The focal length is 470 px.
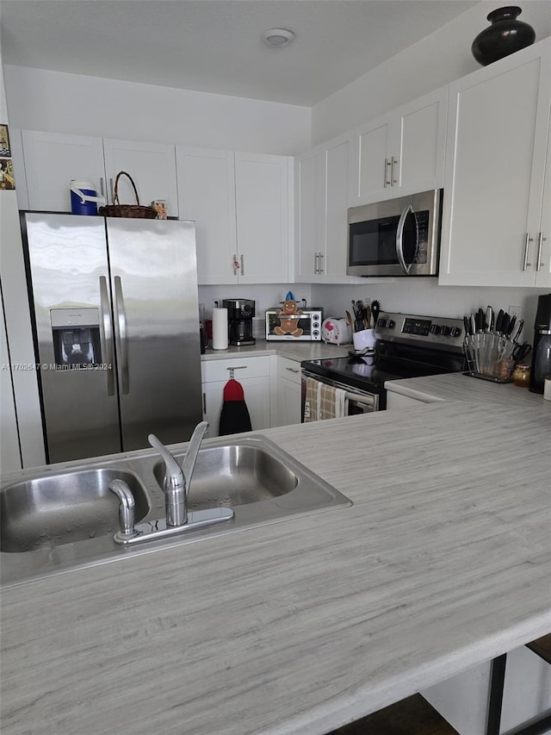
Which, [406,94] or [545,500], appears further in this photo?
[406,94]

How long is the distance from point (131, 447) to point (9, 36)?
93.3 inches

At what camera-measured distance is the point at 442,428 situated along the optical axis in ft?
4.83

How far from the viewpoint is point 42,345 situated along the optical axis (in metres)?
2.50

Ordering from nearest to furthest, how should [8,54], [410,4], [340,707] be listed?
[340,707] < [410,4] < [8,54]

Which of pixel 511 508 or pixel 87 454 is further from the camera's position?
pixel 87 454

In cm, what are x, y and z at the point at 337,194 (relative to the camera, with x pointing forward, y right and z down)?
(301, 40, -110)

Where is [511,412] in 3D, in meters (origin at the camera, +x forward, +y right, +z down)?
(1.64, 0.82, 0.16)

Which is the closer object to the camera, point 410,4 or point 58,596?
point 58,596

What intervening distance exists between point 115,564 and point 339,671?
41 cm

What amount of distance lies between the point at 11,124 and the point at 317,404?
2.56 m

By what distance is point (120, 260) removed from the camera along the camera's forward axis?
2.61 metres

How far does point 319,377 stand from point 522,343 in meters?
1.06

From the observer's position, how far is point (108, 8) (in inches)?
92.1

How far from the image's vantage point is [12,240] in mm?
2379

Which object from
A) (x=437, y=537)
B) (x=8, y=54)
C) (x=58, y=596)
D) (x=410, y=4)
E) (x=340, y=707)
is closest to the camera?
(x=340, y=707)

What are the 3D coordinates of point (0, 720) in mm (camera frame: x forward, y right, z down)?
(506, -294, 378)

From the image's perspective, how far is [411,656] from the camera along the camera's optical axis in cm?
59

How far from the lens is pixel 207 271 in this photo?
3.35 meters

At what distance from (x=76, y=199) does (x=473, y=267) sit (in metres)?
2.13

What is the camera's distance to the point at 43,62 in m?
2.91

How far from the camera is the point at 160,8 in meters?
2.34

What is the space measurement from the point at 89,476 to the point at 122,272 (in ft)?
5.53
